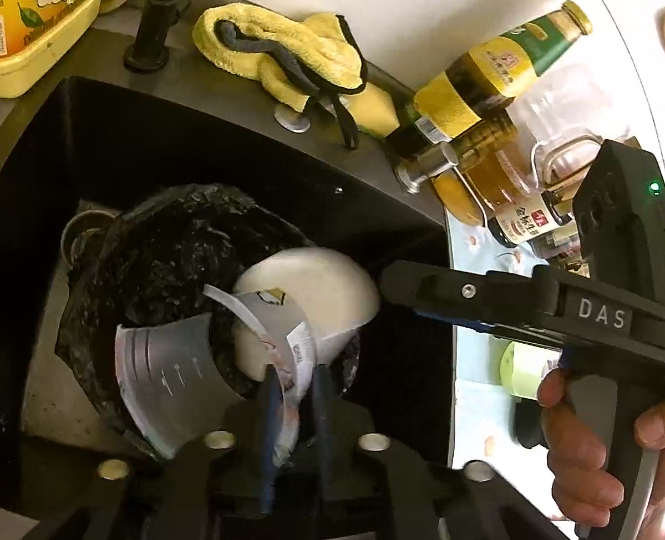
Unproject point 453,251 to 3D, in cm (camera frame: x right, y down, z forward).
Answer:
(13.4, -2.2, 36.4)

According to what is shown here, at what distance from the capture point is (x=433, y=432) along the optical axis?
29.4cm

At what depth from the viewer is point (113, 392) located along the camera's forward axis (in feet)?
0.636

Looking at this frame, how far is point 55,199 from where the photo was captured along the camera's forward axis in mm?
249

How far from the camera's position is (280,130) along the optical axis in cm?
27.8

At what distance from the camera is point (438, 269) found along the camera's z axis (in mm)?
139

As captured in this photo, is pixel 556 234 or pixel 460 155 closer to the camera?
pixel 460 155

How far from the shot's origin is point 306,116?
0.299m

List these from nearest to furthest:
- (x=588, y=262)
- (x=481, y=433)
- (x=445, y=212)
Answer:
1. (x=588, y=262)
2. (x=481, y=433)
3. (x=445, y=212)

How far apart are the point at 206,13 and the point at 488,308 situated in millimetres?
301

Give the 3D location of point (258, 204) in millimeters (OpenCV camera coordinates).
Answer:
(-67, -61, 306)

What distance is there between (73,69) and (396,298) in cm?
29.3

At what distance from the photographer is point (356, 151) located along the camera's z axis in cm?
32.5

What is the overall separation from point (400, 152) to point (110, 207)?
341mm

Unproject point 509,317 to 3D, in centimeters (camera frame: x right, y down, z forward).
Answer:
(6.4, 1.6, 11.1)

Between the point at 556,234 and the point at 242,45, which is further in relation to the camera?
the point at 556,234

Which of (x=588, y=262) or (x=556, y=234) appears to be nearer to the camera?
(x=588, y=262)

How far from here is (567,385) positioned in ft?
0.424

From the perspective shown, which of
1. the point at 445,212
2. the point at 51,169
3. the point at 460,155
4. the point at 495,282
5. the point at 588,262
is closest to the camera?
the point at 495,282

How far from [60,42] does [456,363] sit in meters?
0.446

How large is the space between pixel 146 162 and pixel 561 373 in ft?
1.170

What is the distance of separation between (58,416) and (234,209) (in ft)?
0.930

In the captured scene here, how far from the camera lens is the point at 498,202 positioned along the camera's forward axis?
35.4 cm
